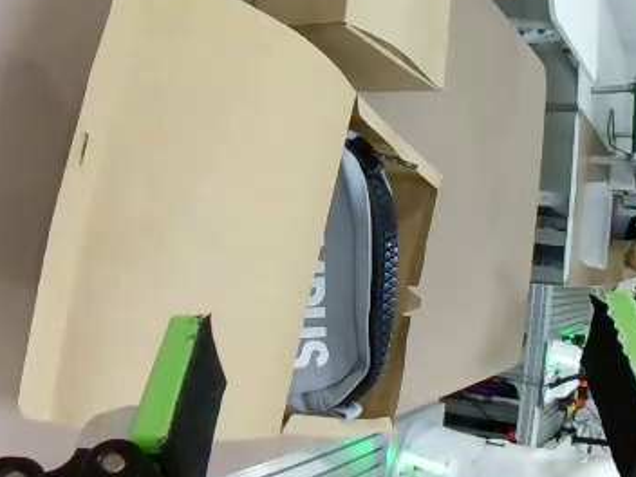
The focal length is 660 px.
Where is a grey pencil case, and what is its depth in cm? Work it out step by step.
Pixel: (335, 317)
Opposite edges: (330, 414), (384, 171)
Size in the image = sqrt((384 - 330)**2 + (414 - 171)**2) = 249 px
Actual size ~ 19.0 cm
Distance from the camera = focal length * actual size / size in the image = 660 * 19.0 / 249 = 50.4 cm
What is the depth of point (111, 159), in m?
0.291
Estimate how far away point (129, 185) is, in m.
0.297
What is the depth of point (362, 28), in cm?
45.7
